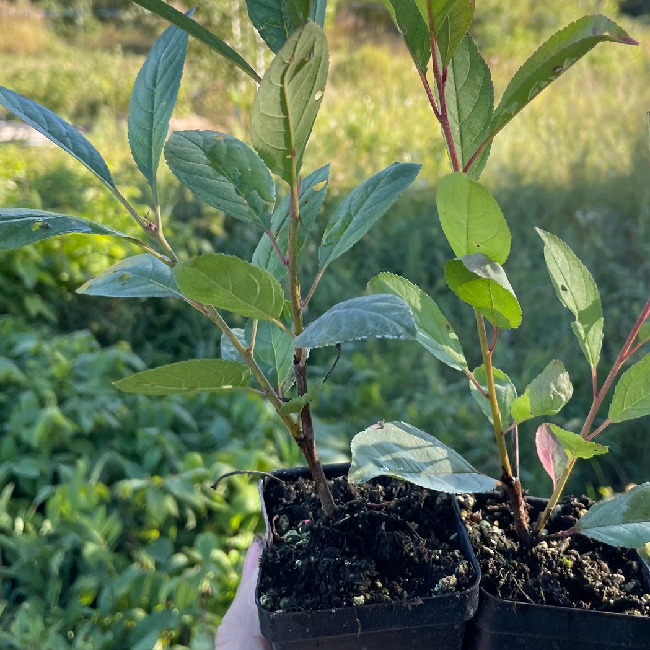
0.1 m — is the surface at 464,119 closer than that to the camera? -> no
Is the green stem at 500,437 nearer than 0.12 m to the camera or not? -> no
Is it more than 0.4 m from the camera to the surface at 468,218? -> no
Depth of the surface at 320,605 from the viewer? Answer in metres. -> 0.254 m
Is the gap between the camera and the surface at 645,390 smaller than 0.1 m? -> no
need distance the surface at 464,119 to the green stem at 500,437
Answer in metres. -> 0.099 m
